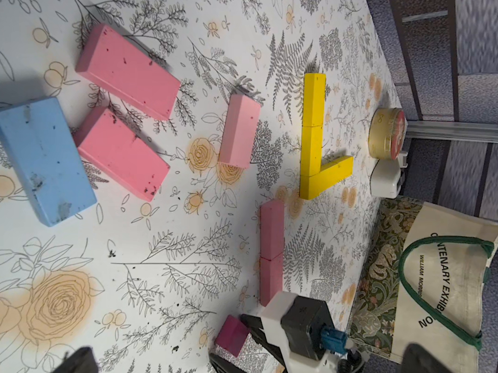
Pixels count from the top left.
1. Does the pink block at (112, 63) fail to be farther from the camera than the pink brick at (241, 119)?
yes
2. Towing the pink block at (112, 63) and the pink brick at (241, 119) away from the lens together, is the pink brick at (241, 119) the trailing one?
no
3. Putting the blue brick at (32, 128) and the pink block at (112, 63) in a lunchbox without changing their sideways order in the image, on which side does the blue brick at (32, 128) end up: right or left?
left
